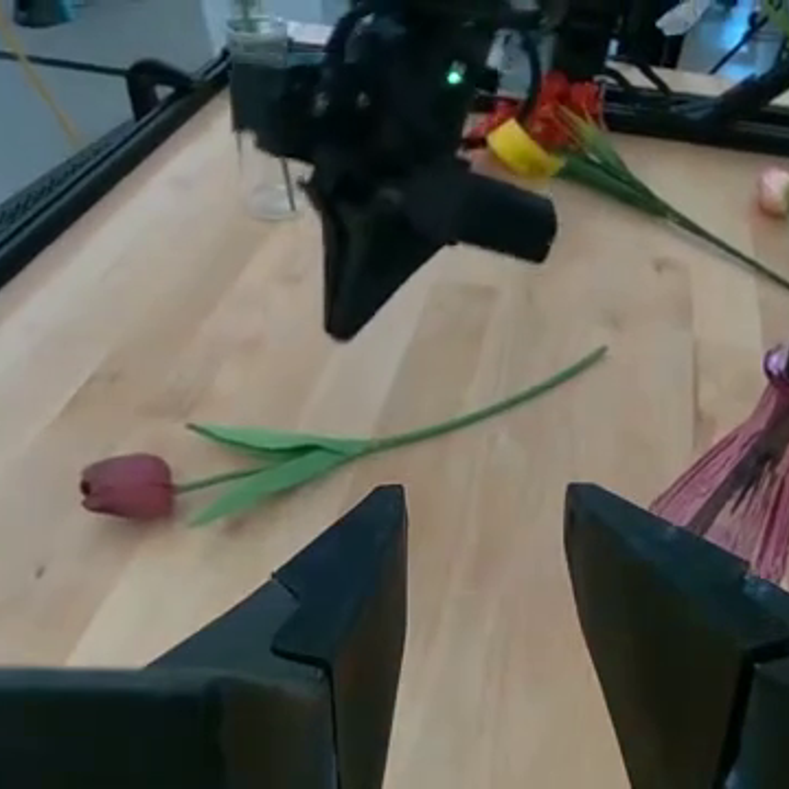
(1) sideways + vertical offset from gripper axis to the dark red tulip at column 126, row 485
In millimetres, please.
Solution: left: 165 mm, down: 114 mm
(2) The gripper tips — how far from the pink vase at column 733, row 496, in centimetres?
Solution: 24.3 cm
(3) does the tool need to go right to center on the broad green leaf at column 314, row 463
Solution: no
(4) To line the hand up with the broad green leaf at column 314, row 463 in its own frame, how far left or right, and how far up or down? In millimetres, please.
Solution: left: 70 mm, down: 119 mm
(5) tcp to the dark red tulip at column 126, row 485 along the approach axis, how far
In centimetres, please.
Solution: 24.1 cm
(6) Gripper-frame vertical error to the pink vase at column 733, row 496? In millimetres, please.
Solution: down: 91 mm
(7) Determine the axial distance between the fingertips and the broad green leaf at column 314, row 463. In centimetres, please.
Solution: 27.9 cm
